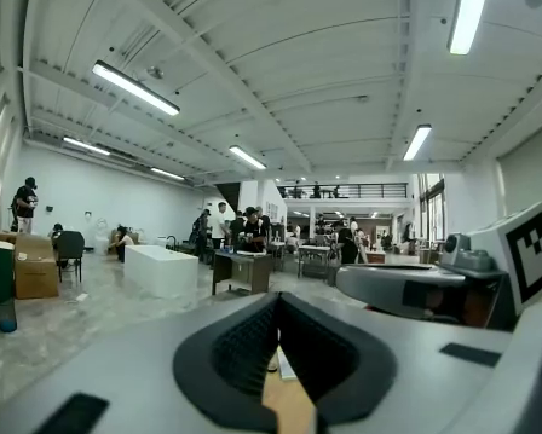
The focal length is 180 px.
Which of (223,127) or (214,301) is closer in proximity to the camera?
(214,301)

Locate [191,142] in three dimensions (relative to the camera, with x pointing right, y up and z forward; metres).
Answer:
(-1.664, 1.545, 3.453)

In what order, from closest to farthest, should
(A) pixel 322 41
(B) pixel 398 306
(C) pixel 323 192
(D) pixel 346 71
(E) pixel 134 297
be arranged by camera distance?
1. (B) pixel 398 306
2. (A) pixel 322 41
3. (D) pixel 346 71
4. (E) pixel 134 297
5. (C) pixel 323 192

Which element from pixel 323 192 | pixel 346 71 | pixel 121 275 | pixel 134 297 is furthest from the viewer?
pixel 323 192

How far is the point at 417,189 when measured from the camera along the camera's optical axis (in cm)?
494.1

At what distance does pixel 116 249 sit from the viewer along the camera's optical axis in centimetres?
379.0

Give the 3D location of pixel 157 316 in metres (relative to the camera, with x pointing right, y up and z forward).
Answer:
(-1.340, -1.196, 1.856)

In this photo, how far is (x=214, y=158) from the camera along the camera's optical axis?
4142 mm

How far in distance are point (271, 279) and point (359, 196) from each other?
142.17 inches

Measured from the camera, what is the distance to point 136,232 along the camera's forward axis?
4.444 meters

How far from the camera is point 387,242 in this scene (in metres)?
5.226

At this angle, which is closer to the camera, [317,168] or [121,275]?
[121,275]

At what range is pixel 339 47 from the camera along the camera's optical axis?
4.123ft

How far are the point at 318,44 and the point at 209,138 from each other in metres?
2.756

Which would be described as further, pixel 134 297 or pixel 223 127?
pixel 223 127

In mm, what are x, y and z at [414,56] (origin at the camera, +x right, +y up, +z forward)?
(1254, 1389, 979)

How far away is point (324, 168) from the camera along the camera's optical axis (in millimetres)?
4358

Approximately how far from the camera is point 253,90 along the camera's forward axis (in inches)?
79.12

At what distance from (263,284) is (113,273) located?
288.5 centimetres

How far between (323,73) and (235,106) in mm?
1353

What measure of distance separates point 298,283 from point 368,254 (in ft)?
5.316

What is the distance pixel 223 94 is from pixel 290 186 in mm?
3630

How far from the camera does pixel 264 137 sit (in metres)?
3.289
